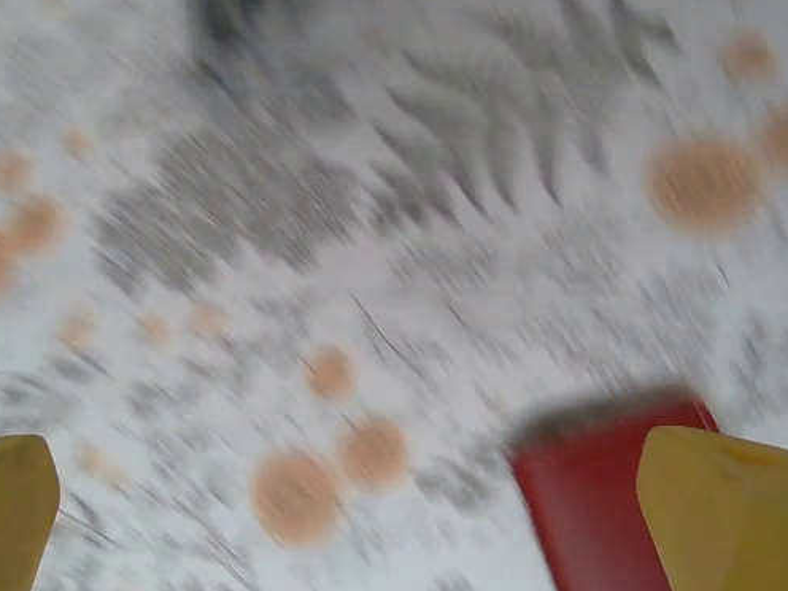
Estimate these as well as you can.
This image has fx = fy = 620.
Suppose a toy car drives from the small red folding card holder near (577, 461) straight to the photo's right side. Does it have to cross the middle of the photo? no
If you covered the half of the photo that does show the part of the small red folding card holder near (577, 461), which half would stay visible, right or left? left
